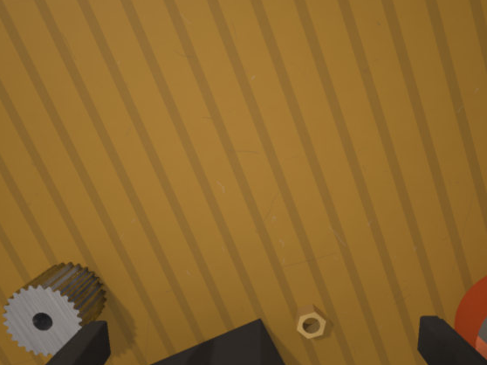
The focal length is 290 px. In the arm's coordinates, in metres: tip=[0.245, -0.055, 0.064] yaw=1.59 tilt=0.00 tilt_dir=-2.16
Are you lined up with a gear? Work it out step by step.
Gear: pixel (58, 299)
Spot straight below the gripper: (261, 272)
Offset right in the image ≈ -0.087 m
Offset up in the image ≈ 0.000 m
Image right, in the arm's axes = (cos(yaw), sin(yaw)) = (cos(1.59), sin(1.59)) = (-0.019, 1.000)
Image up, in the arm's axes = (-sin(yaw), cos(yaw)) = (-1.000, -0.019)
Move = offset right · image right + offset up · image up = -0.087 · (-0.019, 1.000) + 0.000 · (-1.000, -0.019) = (0.002, -0.087) m
Goal = tip + move = (0.245, -0.055) + (0.002, -0.087) = (0.247, -0.142) m
Length of the move = √(0.002² + (-0.087)²) = 0.087 m
Lined up (within 0.02 m)? 0.087 ≥ 0.02, so no
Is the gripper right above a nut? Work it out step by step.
Nut: pixel (312, 327)
Spot straight below the gripper: (261, 272)
Offset right in the image ≈ 0.024 m
Offset up in the image ≈ -0.028 m
Image right, in the arm's axes = (cos(yaw), sin(yaw)) = (cos(1.59), sin(1.59)) = (-0.019, 1.000)
Image up, in the arm's axes = (-sin(yaw), cos(yaw)) = (-1.000, -0.019)
Move = offset right · image right + offset up · image up = 0.024 · (-0.019, 1.000) + (-0.028) · (-1.000, -0.019) = (0.028, 0.025) m
Goal = tip + move = (0.245, -0.055) + (0.028, 0.025) = (0.273, -0.030) m
Length of the move = √(0.028² + 0.025²) = 0.038 m
Lined up (within 0.02 m)? 0.038 ≥ 0.02, so no
